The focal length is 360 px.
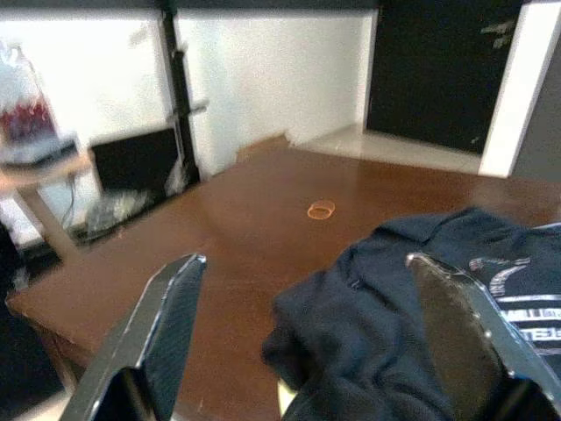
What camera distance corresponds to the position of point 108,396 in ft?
0.209

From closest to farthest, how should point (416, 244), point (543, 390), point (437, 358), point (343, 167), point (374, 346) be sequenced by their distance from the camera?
point (543, 390)
point (437, 358)
point (374, 346)
point (416, 244)
point (343, 167)

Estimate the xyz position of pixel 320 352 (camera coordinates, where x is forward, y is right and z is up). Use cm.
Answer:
(26.4, 2.9, -10.7)

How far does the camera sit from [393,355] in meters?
0.249

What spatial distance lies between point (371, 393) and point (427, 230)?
23.1cm

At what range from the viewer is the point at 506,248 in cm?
36.6

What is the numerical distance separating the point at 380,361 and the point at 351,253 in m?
0.158

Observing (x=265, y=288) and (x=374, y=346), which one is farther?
(x=265, y=288)

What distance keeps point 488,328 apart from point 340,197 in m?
0.559

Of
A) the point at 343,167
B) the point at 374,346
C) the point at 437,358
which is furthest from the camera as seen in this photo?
the point at 343,167

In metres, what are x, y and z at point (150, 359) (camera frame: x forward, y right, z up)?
(0.069, -0.026, -0.029)

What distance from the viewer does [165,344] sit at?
0.250 feet

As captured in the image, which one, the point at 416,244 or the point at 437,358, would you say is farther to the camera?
the point at 416,244

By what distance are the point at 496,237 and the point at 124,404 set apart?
0.417 meters

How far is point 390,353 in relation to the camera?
0.816ft

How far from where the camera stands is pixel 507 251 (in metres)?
0.364

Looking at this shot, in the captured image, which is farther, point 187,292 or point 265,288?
point 265,288

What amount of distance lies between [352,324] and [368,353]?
29mm

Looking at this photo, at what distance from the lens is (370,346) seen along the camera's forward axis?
0.847 ft

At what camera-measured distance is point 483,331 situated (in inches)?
2.93

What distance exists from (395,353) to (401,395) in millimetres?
33

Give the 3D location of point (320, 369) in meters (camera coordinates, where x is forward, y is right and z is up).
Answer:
(0.254, 0.028, -0.116)

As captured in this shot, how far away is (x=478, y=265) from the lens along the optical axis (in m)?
0.335
